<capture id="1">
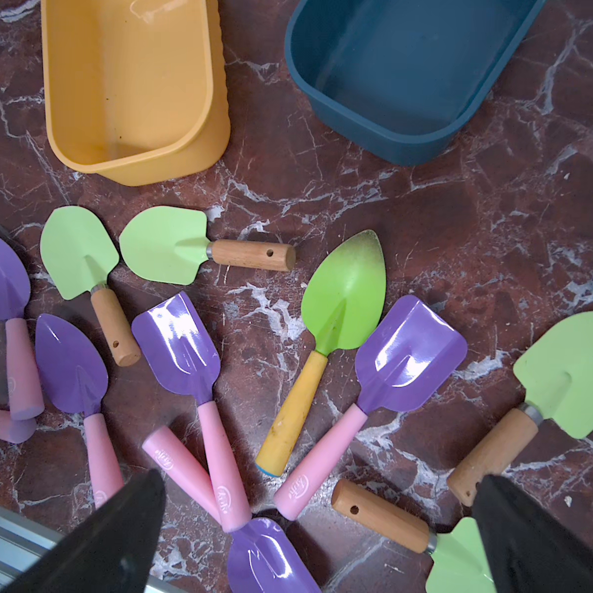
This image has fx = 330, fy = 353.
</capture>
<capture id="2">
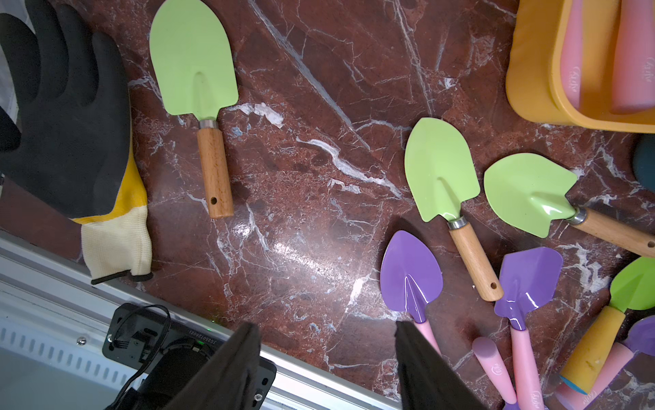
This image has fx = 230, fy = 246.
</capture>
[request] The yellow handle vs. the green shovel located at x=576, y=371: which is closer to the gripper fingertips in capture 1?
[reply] the yellow handle
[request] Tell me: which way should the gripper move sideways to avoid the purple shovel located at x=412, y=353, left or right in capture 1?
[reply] left
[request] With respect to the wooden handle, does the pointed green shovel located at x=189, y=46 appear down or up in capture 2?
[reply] up
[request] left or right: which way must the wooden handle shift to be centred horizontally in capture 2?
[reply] right
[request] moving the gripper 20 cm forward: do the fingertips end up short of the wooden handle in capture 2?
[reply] no
